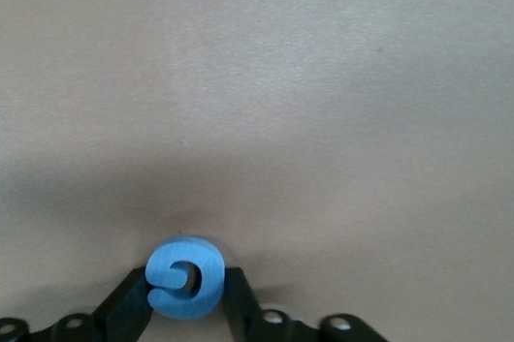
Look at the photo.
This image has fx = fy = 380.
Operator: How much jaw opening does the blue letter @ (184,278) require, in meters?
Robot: 0.031 meters
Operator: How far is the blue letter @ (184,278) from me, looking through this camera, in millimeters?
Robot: 144 millimeters
